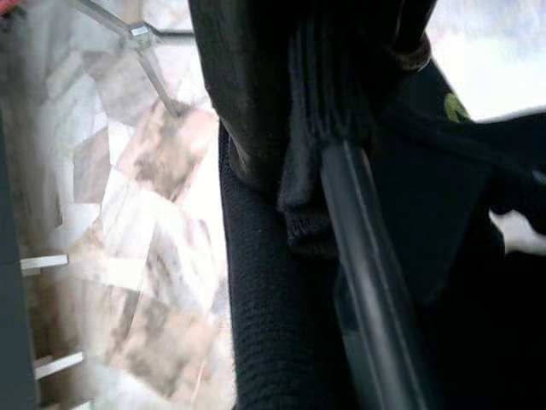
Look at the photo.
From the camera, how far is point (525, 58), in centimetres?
64.7
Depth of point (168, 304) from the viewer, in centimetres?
110.7
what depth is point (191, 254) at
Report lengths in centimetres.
105.9
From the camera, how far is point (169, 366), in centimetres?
110.2
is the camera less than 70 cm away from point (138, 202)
nope
